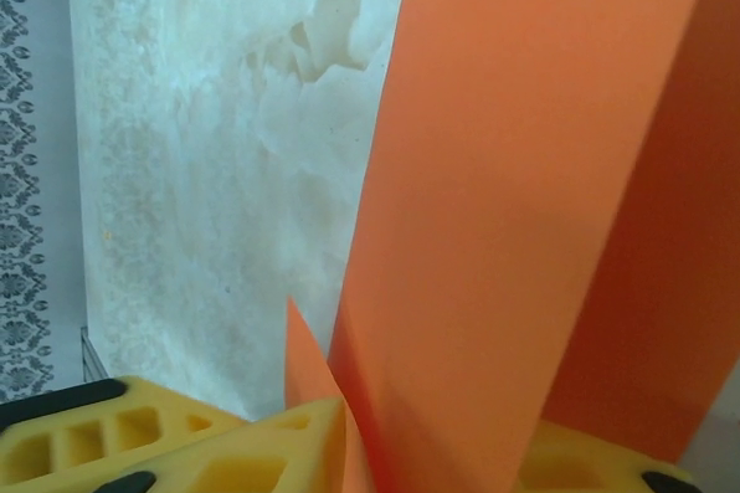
To line up with the orange sheet at (699, 255), the gripper must shift right.
The vertical component of the orange sheet at (699, 255)'s offset from the gripper axis, in the wrist image, is 3.7 cm up.
The distance from the camera to the orange sheet at (699, 255) is 7.6 cm.
